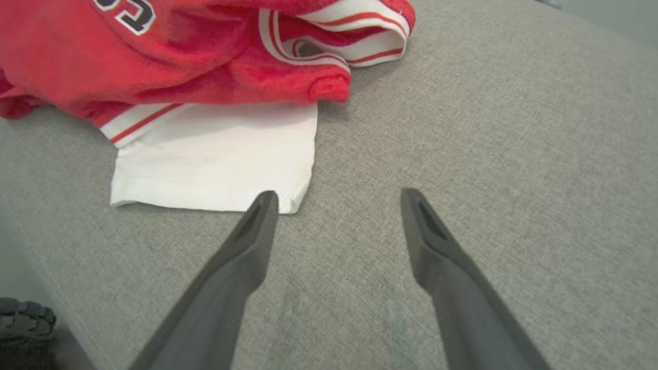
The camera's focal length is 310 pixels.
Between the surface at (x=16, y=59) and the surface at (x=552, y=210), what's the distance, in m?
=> about 0.345m
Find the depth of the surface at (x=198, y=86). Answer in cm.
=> about 17.6cm
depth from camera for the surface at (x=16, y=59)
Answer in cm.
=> about 19.2cm
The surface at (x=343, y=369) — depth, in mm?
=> about 139mm
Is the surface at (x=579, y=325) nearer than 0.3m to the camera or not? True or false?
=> true
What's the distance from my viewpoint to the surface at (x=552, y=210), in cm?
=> about 16.5cm
